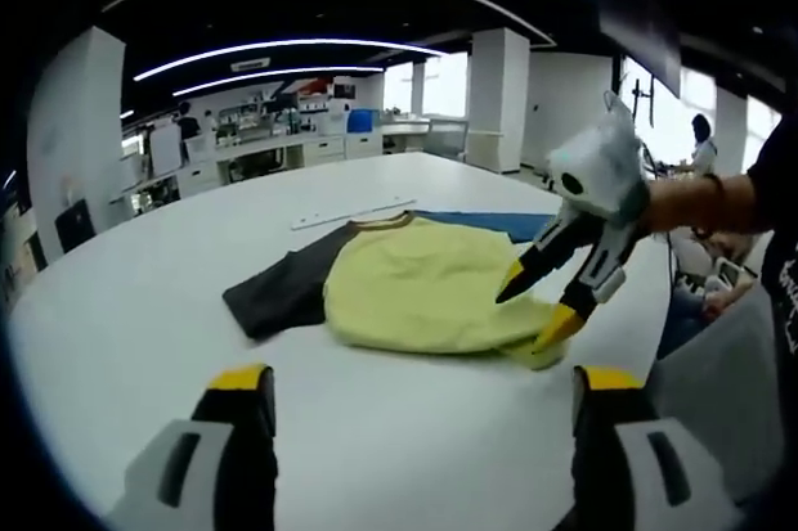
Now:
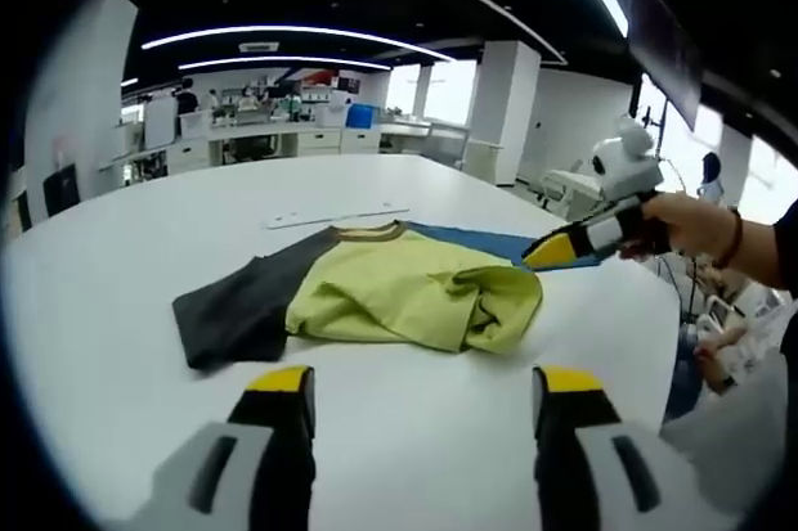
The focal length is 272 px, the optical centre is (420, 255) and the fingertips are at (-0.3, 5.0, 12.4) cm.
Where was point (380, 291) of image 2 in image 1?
[398, 271]
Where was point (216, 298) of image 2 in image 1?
[264, 284]
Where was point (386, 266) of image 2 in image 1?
[401, 249]
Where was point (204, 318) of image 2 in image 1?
[256, 299]
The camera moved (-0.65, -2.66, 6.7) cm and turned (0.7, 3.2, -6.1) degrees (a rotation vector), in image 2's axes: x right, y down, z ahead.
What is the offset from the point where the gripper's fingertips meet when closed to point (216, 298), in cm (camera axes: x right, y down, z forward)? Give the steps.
Match in image 1: (264, 284)
Lens distortion: too large to triangulate
Depth by eye ≈ 23.1 cm
Right of the camera ≈ -22.1 cm
Down from the camera ≈ 4.7 cm
From the fingertips = (right, down, depth) − fingertips = (-22.1, 4.7, 23.1) − (-0.3, 5.0, 12.4) = (-21.8, -0.3, 10.7) cm
Is that point where the fingertips would close? no
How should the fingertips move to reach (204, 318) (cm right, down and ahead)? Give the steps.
Match in image 1: (256, 299)
Lens distortion: too large to triangulate
Depth by eye ≈ 20.4 cm
Right of the camera ≈ -21.8 cm
Down from the camera ≈ 6.3 cm
From the fingertips = (right, down, depth) − fingertips = (-21.8, 6.3, 20.4) − (-0.3, 5.0, 12.4) = (-21.5, 1.3, 8.0) cm
Is that point where the fingertips would close? no
